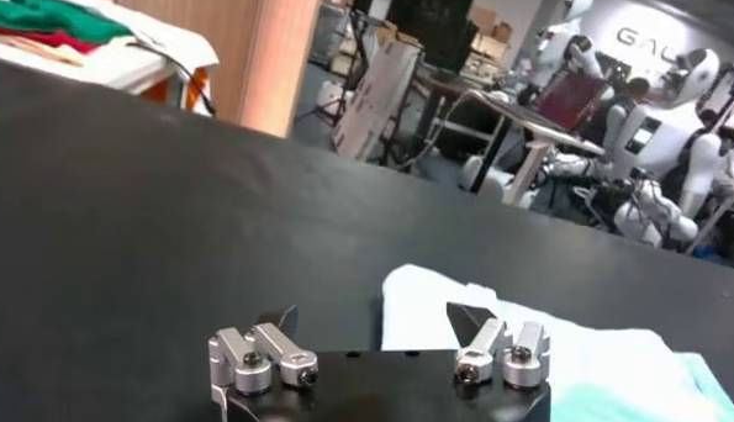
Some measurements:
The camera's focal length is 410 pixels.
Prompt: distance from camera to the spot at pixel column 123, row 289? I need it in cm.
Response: Close to 24.4 centimeters.

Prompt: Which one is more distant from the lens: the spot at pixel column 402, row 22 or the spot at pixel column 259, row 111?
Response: The spot at pixel column 402, row 22 is more distant.

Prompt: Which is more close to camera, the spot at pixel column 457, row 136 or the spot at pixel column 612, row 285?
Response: The spot at pixel column 612, row 285, it seems.

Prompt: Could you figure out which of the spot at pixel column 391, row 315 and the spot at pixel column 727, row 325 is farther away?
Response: The more distant is the spot at pixel column 727, row 325.

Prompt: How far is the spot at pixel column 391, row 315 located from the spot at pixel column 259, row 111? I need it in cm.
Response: Approximately 153.7 centimeters.

